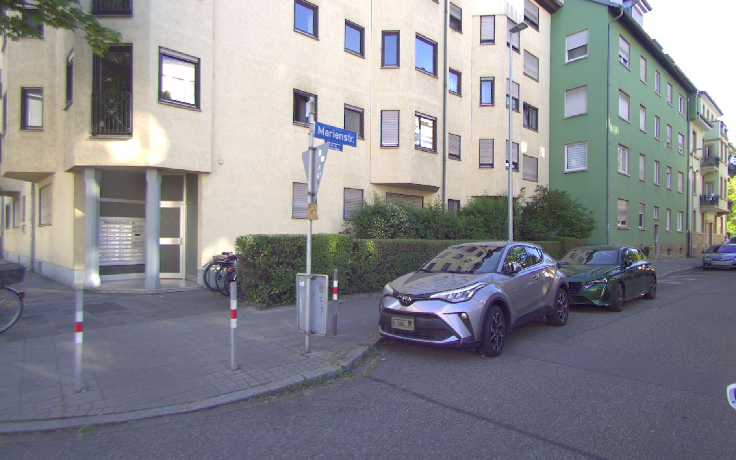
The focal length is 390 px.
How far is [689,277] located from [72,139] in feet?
65.6

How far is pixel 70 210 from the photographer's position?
10072mm

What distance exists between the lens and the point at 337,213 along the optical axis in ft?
42.1

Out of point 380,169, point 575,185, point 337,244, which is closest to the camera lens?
point 337,244

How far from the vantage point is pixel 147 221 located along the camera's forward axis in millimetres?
9333

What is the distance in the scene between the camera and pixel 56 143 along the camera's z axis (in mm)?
11234

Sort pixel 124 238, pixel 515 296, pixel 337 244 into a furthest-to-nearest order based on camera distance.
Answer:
pixel 124 238 → pixel 337 244 → pixel 515 296

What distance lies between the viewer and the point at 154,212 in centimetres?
941

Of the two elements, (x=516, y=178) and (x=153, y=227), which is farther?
(x=516, y=178)

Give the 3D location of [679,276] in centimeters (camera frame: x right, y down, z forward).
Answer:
(1225, 175, 1517)

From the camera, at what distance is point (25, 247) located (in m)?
15.4

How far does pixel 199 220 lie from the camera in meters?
9.99

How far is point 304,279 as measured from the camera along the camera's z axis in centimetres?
505

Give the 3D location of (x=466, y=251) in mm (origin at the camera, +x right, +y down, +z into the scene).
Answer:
(1876, 402, 7355)

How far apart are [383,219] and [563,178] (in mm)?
14706

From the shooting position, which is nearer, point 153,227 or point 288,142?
point 153,227

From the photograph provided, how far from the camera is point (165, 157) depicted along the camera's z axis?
9.25 metres

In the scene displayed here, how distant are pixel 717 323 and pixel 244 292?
29.1 feet

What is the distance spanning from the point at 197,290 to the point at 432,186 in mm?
10064

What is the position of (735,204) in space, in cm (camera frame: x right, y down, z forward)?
(5634, -381, 5918)

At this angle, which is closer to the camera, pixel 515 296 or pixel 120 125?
pixel 515 296

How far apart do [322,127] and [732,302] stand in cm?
1024

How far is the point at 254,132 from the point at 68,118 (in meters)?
4.20
